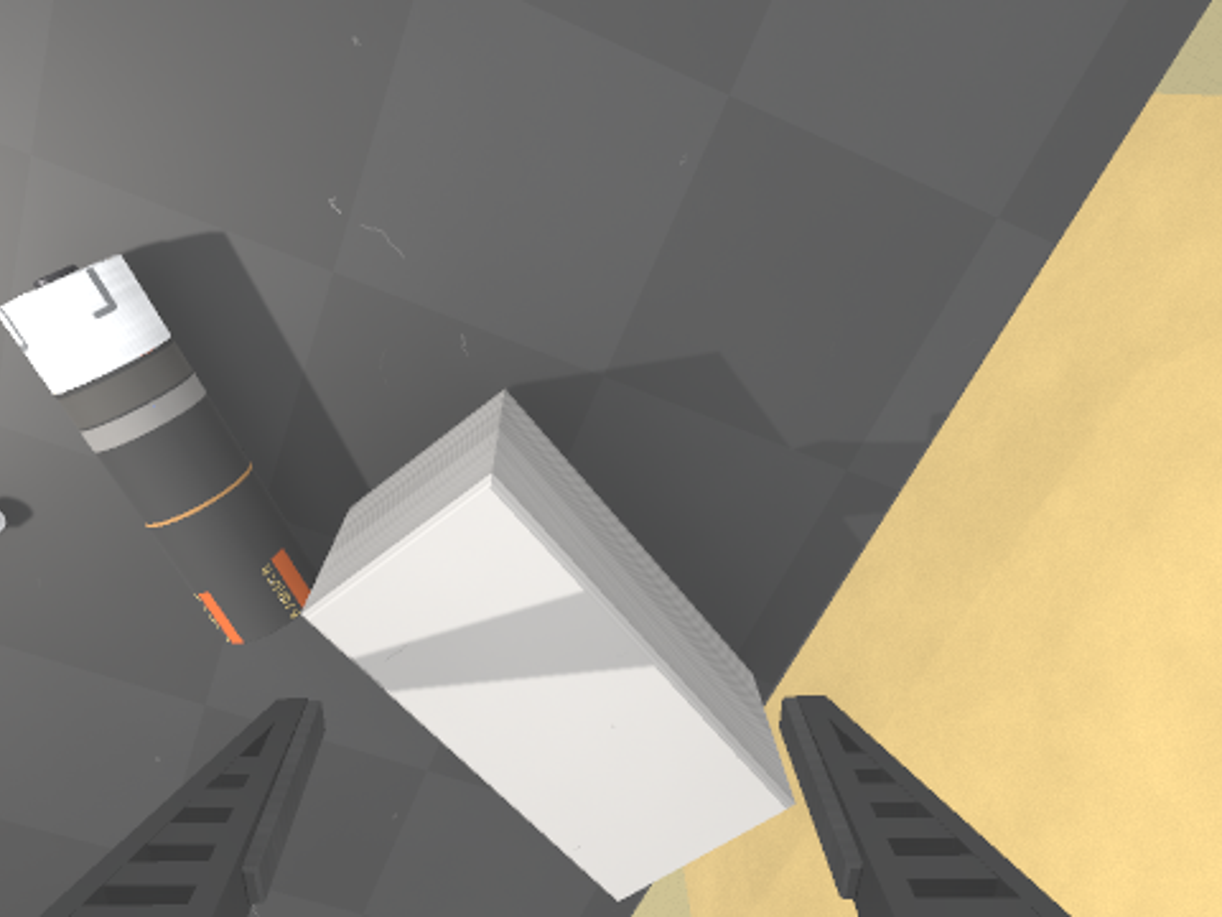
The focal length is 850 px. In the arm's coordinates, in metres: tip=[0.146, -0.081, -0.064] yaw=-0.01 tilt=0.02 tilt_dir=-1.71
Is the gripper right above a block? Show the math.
Block: pixel (551, 653)
Where the gripper would land: (552, 683)
Gap right in the picture ≈ 0.000 m
Gap up in the picture ≈ 0.006 m
Picture right, in the arm's axes = (cos(yaw), sin(yaw)) = (cos(-0.01), sin(-0.01)) = (1.000, -0.010)
Picture up, in the arm's axes = (-sin(yaw), cos(yaw)) = (0.010, 1.000)
Move = gap right × picture right + gap up × picture up = 0.000 × (1.000, -0.010) + 0.006 × (0.010, 1.000) = (0.000, 0.006) m
Target = tip + move = (0.146, -0.081) + (0.000, 0.006) = (0.146, -0.075) m
Length of the move = √(0.000² + 0.006²) = 0.006 m
Lined up (within 0.02 m)? 0.006 < 0.02, so yes
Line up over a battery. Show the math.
Battery: pixel (164, 444)
Where the gripper would land: (552, 683)
Gap right in the picture ≈ -0.065 m
Gap up in the picture ≈ 0.034 m
Picture right, in the arm's axes = (cos(yaw), sin(yaw)) = (cos(-0.01), sin(-0.01)) = (1.000, -0.010)
Picture up, in the arm's axes = (-sin(yaw), cos(yaw)) = (0.010, 1.000)
Move = gap right × picture right + gap up × picture up = -0.065 × (1.000, -0.010) + 0.034 × (0.010, 1.000) = (-0.065, 0.035) m
Target = tip + move = (0.146, -0.081) + (-0.065, 0.035) = (0.081, -0.046) m
Length of the move = √((-0.065)² + 0.035²) = 0.074 m
Lined up already (within 0.02 m)? 0.074 ≥ 0.02, so no
